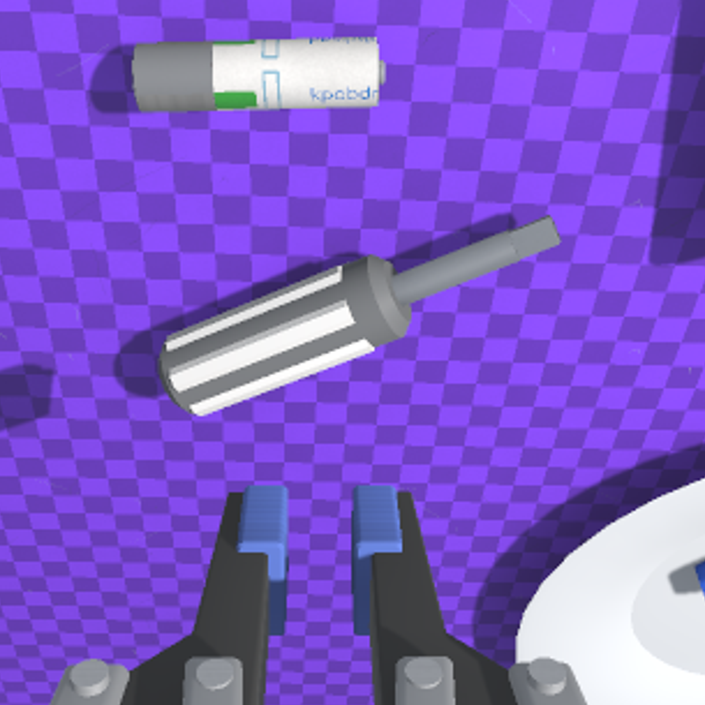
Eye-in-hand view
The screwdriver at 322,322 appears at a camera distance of 236 millimetres.
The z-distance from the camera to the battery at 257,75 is 198 millimetres.
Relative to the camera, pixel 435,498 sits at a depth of 319 millimetres.
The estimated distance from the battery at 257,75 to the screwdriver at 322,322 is 63 millimetres.
